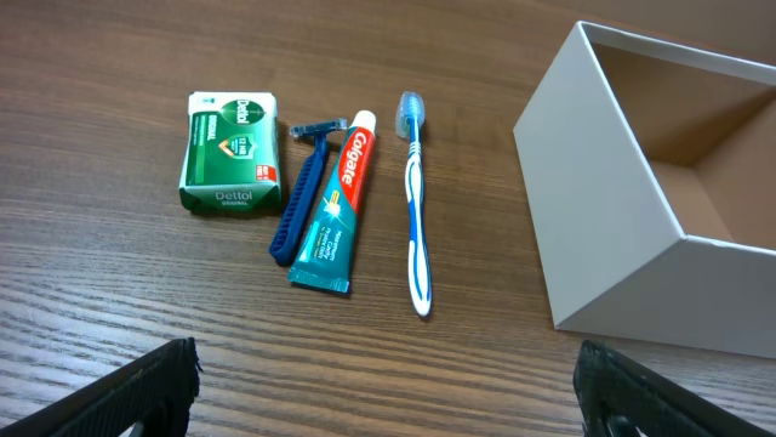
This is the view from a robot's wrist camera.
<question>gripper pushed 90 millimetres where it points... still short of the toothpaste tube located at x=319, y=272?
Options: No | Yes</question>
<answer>Yes</answer>
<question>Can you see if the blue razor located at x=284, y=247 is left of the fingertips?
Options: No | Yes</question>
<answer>Yes</answer>
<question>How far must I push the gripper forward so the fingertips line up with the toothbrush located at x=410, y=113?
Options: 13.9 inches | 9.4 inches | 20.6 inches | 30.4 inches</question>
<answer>9.4 inches</answer>
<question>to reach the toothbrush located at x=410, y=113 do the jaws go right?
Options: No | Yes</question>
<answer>Yes</answer>
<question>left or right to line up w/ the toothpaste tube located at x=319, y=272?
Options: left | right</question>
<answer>left</answer>
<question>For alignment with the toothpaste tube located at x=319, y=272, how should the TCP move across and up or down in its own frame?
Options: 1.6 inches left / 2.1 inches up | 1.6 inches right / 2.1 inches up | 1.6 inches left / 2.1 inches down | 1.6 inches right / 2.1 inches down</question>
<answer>1.6 inches left / 2.1 inches down</answer>
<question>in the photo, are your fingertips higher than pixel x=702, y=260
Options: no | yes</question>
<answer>no</answer>
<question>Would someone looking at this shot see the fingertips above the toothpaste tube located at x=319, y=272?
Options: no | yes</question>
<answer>no</answer>
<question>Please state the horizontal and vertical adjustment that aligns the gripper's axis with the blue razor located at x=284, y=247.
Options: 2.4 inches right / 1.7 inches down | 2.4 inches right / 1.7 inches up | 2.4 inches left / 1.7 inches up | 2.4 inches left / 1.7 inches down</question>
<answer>2.4 inches left / 1.7 inches down</answer>
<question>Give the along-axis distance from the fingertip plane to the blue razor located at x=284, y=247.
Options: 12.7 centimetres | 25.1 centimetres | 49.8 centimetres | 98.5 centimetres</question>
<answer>12.7 centimetres</answer>
